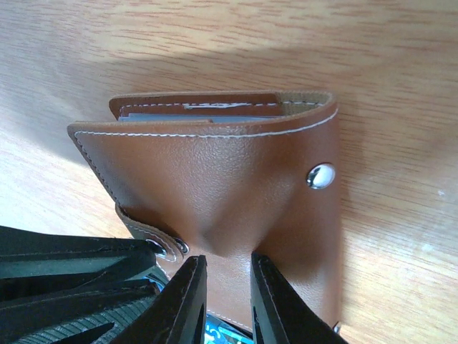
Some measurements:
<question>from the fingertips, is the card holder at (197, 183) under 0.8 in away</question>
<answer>No.</answer>
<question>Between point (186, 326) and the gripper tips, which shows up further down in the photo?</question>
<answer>Point (186, 326).</answer>
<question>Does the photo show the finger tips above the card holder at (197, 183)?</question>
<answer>No.</answer>
